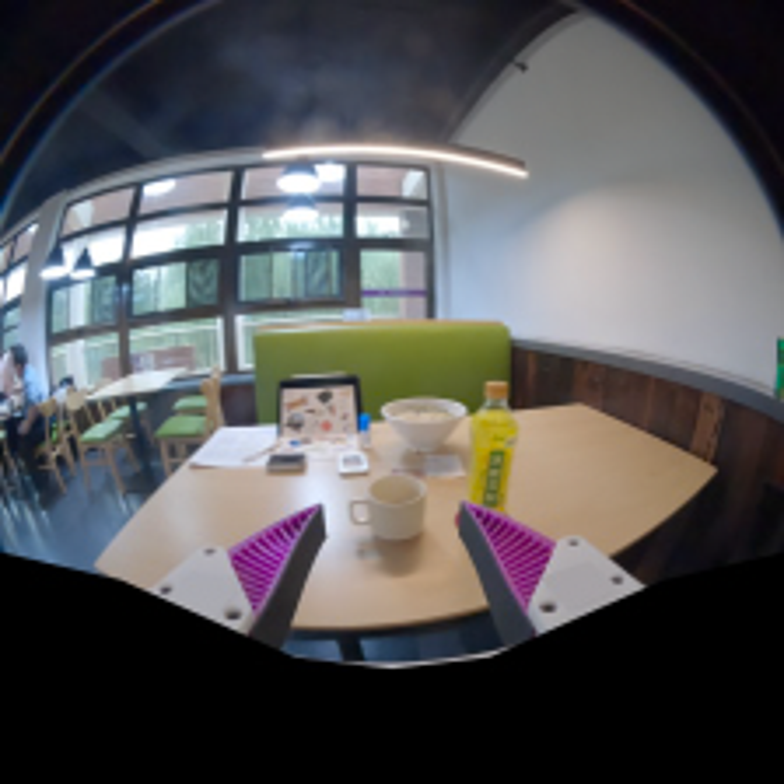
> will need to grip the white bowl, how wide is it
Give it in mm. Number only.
150
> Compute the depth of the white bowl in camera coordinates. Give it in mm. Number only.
680
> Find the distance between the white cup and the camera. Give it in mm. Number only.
392
